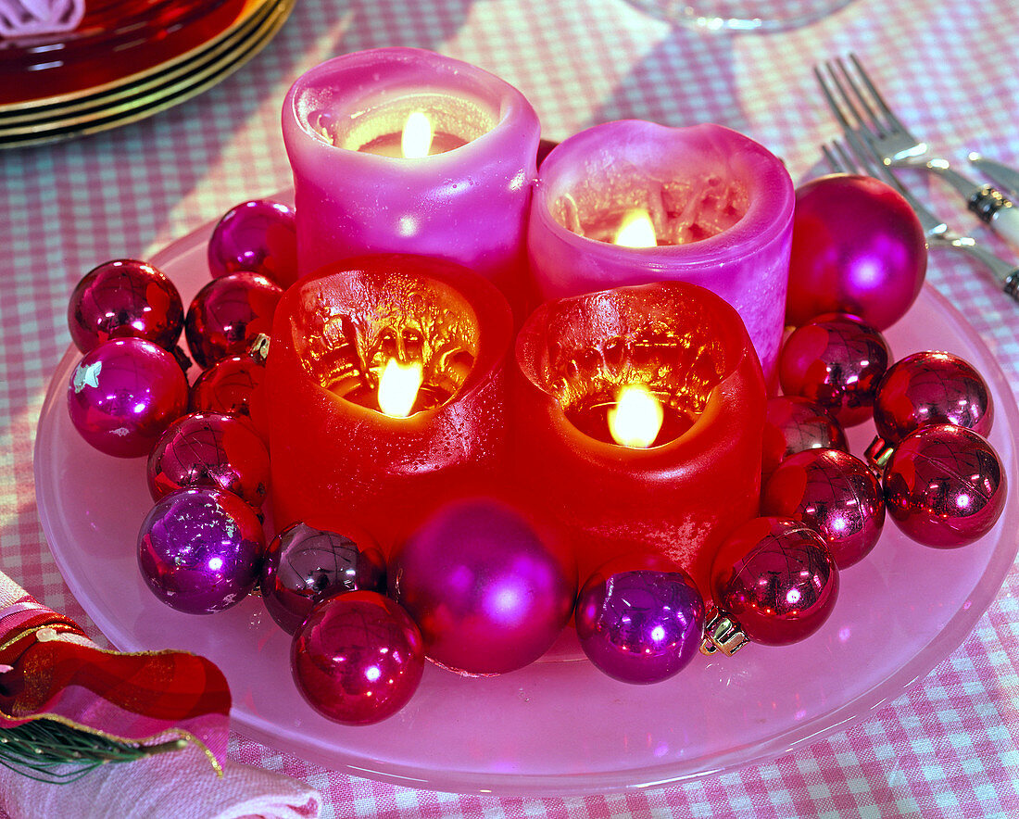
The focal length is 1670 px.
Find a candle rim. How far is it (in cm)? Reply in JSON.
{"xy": [685, 252], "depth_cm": 50.0}
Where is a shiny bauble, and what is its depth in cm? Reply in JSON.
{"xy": [483, 587], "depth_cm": 45.9}
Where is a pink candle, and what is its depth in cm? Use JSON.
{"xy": [666, 218], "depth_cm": 56.7}
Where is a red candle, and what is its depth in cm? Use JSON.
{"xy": [674, 453], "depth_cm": 47.0}
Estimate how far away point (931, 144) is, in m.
0.743
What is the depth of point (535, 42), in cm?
81.7
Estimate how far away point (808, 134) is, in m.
0.753
